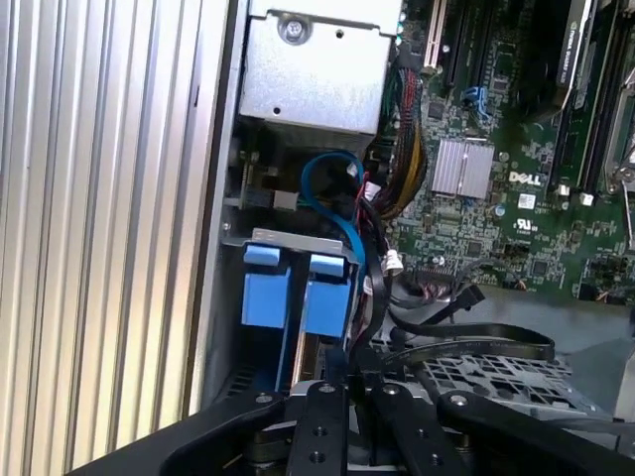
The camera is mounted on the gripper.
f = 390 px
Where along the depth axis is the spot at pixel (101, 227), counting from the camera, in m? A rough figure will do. approx. 0.35 m
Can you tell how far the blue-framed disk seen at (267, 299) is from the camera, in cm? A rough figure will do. approx. 19 cm
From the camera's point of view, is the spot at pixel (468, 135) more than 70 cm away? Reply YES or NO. NO
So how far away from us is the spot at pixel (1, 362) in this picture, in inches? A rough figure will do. approx. 14 in
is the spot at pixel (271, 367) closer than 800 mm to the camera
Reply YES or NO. YES
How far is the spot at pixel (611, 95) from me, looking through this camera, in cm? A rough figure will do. approx. 30 cm
